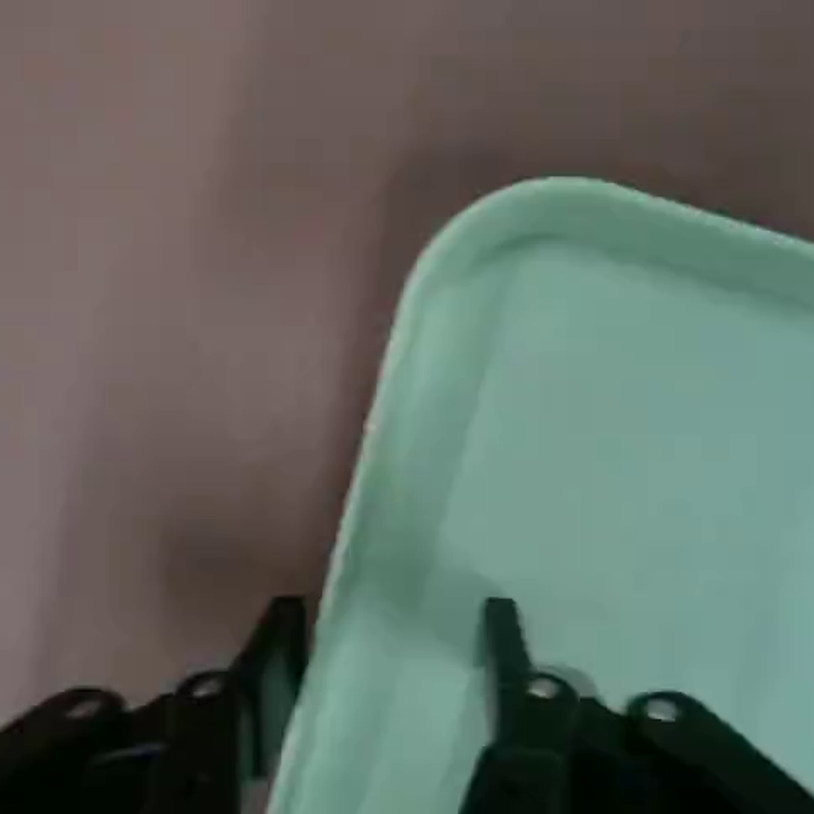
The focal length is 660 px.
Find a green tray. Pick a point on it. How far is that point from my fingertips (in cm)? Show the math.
Where the fingertips would meet: pixel (398, 629), depth ≈ 15.6 cm
Green tray: pixel (670, 424), depth ≈ 14.1 cm
Forward = object depth - fingertip depth = 14.1 - 15.6 = -1.5 cm
Right of the fingertips ≈ 5.9 cm
Down from the fingertips ≈ -4.9 cm
Distance = √(forward² + right² + down²) = √((-1.5)² + 5.9² + (-4.9)²) = 7.8 cm
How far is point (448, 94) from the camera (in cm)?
14.2
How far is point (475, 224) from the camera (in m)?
0.13
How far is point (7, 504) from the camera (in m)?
0.15
